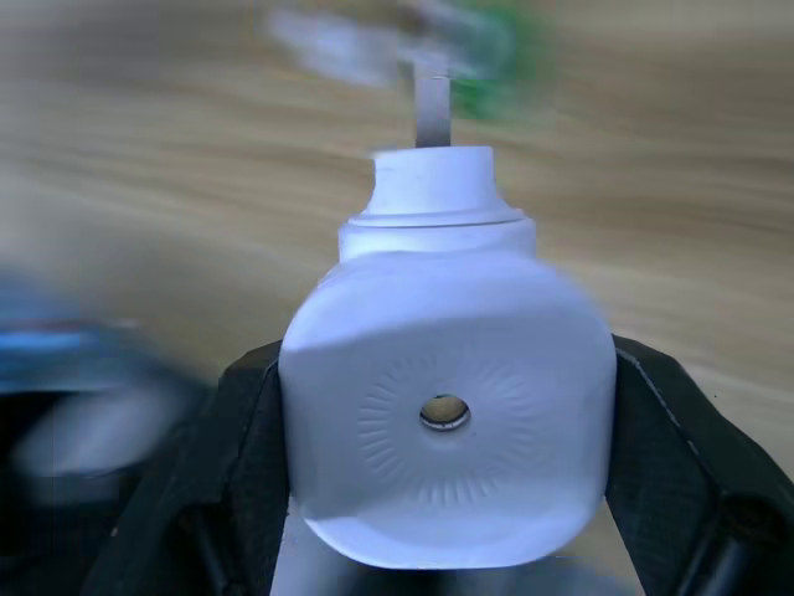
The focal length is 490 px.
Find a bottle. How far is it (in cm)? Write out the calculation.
Position in the image: (448, 365)
Endpoints: (447, 147), (447, 568)
Size in the image = 568 - 147 = 421 px
Physical size ≈ 7.3 cm
Depth = focal length × physical size / size in the image = 490 × 7.3 / 421 = 8.5 cm
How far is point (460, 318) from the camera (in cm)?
7.5
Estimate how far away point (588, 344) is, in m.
0.08
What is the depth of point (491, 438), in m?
0.08
